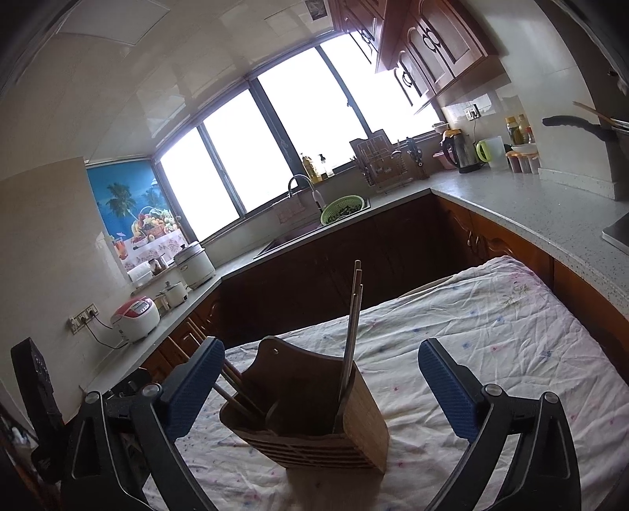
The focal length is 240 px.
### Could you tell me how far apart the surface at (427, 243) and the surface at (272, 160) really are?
about 1.47 m

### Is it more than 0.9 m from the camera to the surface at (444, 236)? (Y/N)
Y

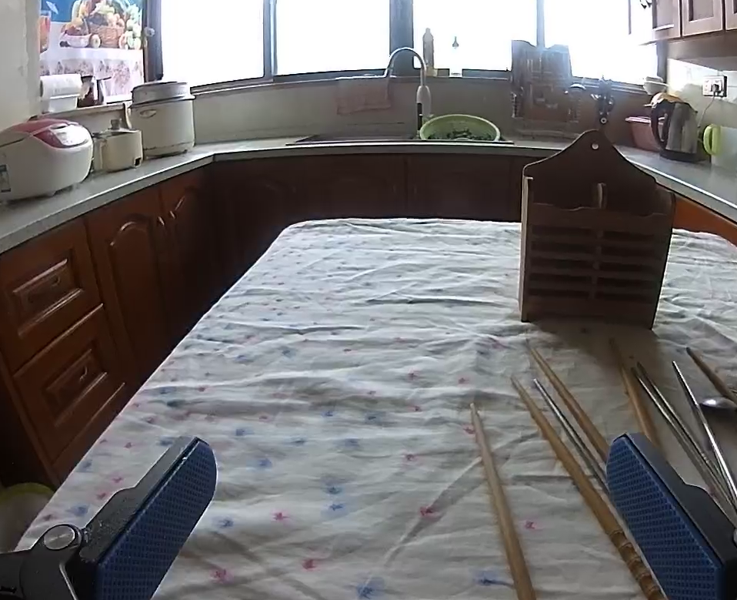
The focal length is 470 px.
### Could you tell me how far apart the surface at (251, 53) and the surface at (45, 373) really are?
about 1.92 m

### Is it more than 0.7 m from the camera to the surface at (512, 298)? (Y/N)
N

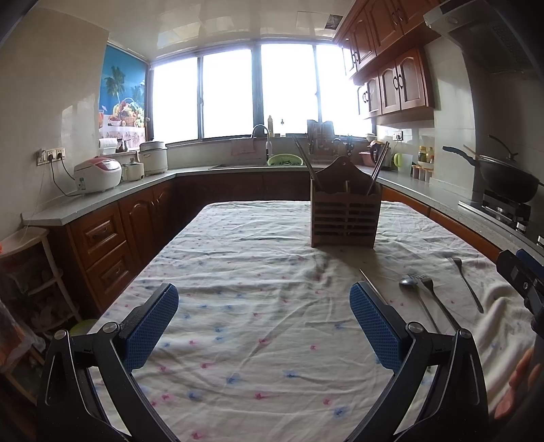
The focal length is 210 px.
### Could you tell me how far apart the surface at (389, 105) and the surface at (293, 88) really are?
about 1.15 m

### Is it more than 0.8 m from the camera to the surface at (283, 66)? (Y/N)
Y

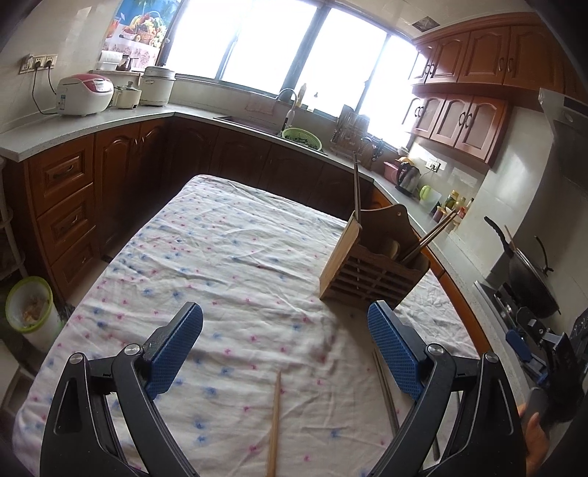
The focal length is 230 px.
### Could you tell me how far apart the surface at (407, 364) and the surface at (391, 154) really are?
about 2.14 m

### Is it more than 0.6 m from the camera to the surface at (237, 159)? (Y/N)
Y

